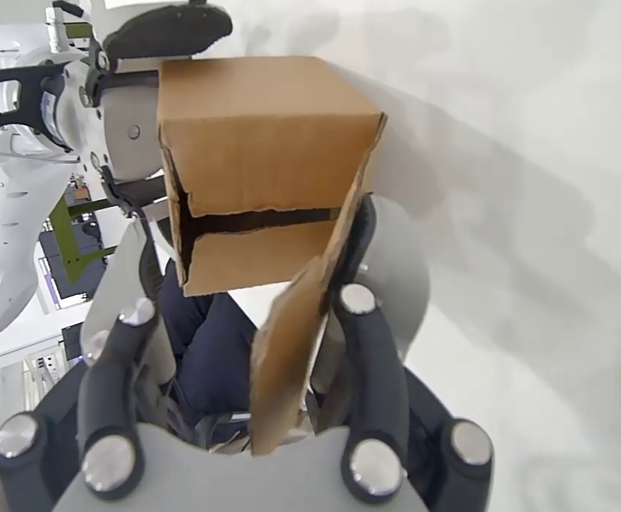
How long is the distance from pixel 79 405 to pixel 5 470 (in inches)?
0.61

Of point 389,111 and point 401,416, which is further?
point 389,111

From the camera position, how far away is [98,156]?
18.8 cm

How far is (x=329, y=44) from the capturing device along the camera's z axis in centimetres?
16.5

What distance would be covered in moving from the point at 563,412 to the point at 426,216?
0.09 m

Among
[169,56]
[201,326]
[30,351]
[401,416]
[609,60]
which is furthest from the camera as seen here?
[30,351]

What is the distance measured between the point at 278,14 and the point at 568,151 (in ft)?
0.53

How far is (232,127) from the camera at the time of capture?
11.6 centimetres

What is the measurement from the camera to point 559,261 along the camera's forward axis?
12.6cm

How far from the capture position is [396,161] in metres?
0.16

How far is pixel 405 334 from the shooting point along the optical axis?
9.6 cm

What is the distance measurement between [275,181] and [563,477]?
6.52 inches

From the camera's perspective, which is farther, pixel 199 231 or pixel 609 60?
pixel 199 231

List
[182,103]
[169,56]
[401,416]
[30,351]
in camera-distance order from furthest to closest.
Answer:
[30,351] → [169,56] → [182,103] → [401,416]

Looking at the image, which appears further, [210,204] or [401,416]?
[210,204]

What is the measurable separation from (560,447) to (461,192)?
0.11 metres

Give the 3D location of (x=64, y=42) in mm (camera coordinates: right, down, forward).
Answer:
(-171, -149, 203)

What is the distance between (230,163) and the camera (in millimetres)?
126

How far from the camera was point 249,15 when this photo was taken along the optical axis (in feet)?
0.66

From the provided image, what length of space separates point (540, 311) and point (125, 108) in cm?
21.2

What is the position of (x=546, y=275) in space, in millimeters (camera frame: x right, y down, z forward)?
(81, 6, 131)

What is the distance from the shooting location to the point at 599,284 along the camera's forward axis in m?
0.12

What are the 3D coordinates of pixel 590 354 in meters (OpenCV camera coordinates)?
(0.093, 0.033, 0.128)
